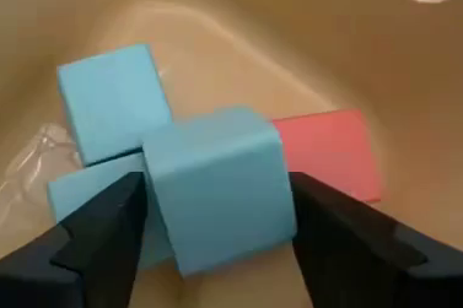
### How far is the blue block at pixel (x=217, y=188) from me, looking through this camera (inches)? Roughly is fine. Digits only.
4

